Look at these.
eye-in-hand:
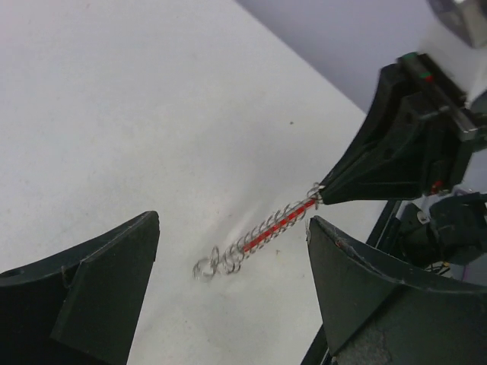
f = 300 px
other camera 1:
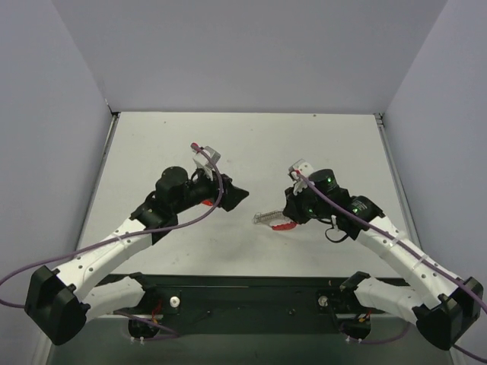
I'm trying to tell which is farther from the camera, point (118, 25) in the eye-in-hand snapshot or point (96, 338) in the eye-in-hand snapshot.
Point (118, 25) in the eye-in-hand snapshot
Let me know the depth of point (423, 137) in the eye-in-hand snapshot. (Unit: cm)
18.8 centimeters
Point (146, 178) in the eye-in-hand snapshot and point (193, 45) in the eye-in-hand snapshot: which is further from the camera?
Point (193, 45) in the eye-in-hand snapshot
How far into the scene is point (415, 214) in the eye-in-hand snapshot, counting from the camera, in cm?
55.7 centimeters
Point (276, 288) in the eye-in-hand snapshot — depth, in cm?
40.2 centimeters
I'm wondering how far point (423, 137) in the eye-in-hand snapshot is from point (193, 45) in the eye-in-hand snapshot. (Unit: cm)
49.9 centimeters
